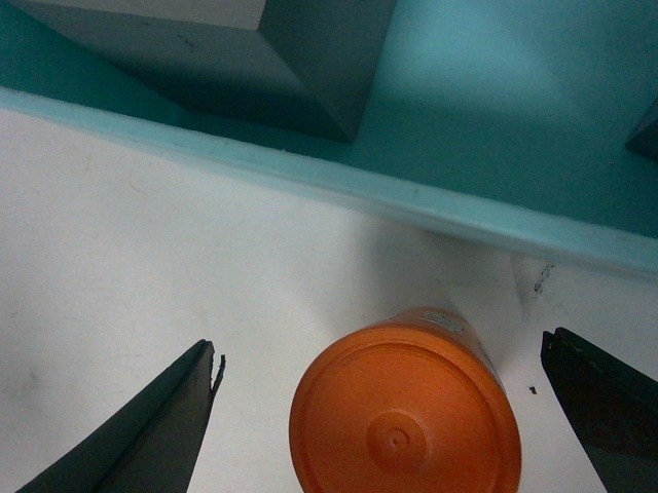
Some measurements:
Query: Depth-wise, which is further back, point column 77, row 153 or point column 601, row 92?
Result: point column 77, row 153
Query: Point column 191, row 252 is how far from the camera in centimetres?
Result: ~19.0 centimetres
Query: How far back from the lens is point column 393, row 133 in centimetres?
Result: ~16.5 centimetres
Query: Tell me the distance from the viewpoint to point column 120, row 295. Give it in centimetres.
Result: ~20.0 centimetres
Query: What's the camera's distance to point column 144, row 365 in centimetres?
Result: ~19.4 centimetres
